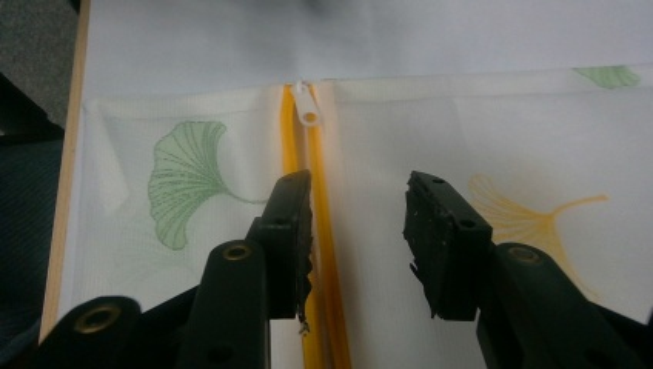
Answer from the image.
how much farther is the spot at (19, 209) compared to the yellow zipper at (319, 231)
(Unit: centimeters)

The spot at (19, 209) sits deeper in the scene than the yellow zipper at (319, 231), by 8.0 cm.

For the spot at (139, 45) and the spot at (253, 208), which is farther from the camera?

Given the spot at (139, 45) and the spot at (253, 208), the farther one from the lens is the spot at (139, 45).

Estimate the distance from the camera to the spot at (96, 73). (Unit: centimeters)

Relative to the camera, the spot at (96, 73) sits at a depth of 15.5 cm.

I want to know how far the spot at (165, 219) is from the camera. (Unit: centimeters)

The spot at (165, 219) sits 13.6 cm from the camera.

Need depth of the spot at (379, 172) from the camera. (Unit: centimeters)

Relative to the camera, the spot at (379, 172) sits at a depth of 14.6 cm.

Determine whether the spot at (180, 136) is located at a distance greater than 30 cm from the camera. Answer yes or no.

no

